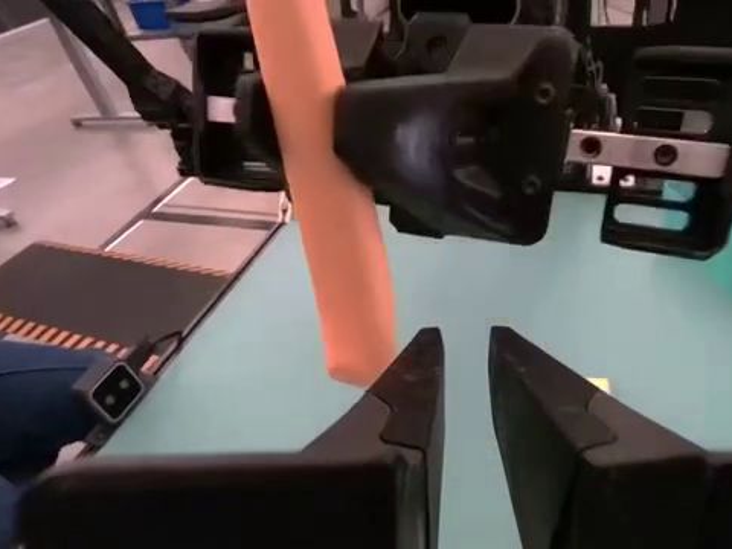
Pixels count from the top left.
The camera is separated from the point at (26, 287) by 248.3 cm.
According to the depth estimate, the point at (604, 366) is 42.8 cm from the camera.
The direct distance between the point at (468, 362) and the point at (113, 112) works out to 429.8 cm.
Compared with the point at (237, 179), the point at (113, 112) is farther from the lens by 379.8 cm.
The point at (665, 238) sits 14.1 cm from the camera.
